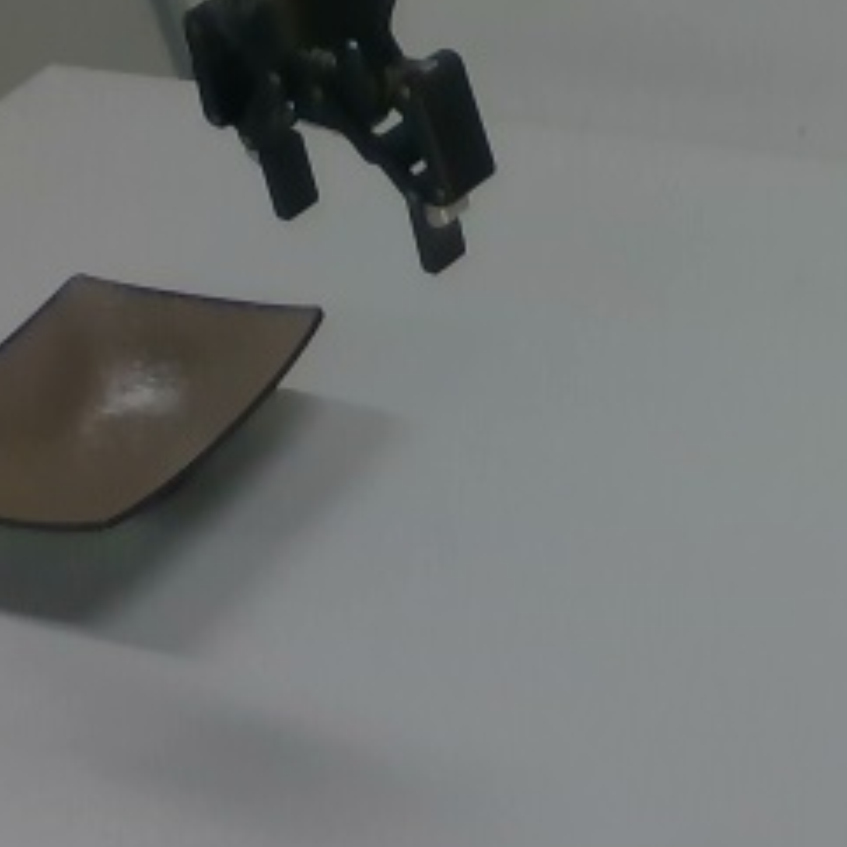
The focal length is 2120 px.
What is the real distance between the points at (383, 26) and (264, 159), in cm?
11.4
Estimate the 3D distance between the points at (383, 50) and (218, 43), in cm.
9.5
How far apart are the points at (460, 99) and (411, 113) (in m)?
0.022
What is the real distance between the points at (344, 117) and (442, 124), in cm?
4.6
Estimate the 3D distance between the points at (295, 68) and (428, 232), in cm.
8.8
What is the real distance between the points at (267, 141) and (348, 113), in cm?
8.2
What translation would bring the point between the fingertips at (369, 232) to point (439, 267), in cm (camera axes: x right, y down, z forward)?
3.6, 1.6, -3.2
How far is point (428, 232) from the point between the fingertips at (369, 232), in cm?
5.4
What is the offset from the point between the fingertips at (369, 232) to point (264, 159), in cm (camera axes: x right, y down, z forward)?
-4.6, -3.3, -0.2
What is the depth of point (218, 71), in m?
0.929
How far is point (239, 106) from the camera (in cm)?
94.8
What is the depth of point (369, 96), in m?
0.873
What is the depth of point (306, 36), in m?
0.848
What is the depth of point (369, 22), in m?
0.860
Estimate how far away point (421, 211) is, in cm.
89.7
